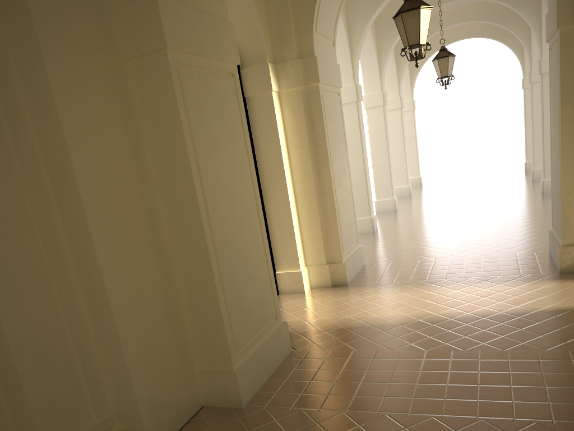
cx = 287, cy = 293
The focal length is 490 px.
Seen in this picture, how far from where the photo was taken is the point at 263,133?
854 centimetres

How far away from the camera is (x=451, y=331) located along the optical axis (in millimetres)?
6313

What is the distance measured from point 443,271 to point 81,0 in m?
7.03

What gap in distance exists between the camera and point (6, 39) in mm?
3752

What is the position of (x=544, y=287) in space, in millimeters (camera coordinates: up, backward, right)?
(94, -7329, 3837)

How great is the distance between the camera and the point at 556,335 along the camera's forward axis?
225 inches

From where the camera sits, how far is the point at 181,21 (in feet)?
15.0

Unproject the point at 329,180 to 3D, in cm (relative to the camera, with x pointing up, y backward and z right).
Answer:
(203, -878, 76)

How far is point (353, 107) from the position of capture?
13.2m

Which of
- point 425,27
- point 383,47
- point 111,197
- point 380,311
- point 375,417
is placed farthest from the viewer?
point 383,47

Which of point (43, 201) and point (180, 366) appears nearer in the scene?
point (43, 201)

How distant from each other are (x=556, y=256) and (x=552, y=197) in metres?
1.23

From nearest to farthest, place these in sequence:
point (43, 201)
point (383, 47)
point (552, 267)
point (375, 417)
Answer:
1. point (43, 201)
2. point (375, 417)
3. point (552, 267)
4. point (383, 47)

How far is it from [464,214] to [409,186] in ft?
21.7

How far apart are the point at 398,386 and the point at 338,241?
4.38 meters

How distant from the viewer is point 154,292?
478cm

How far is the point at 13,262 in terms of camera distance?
12.3 feet

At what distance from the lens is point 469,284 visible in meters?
8.04

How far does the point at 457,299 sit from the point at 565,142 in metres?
2.82

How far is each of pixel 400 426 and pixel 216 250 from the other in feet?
8.08

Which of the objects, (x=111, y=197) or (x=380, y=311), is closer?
(x=111, y=197)

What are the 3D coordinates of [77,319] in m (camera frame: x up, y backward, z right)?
(-0.22, -4.26, -1.82)

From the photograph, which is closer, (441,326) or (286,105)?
(441,326)
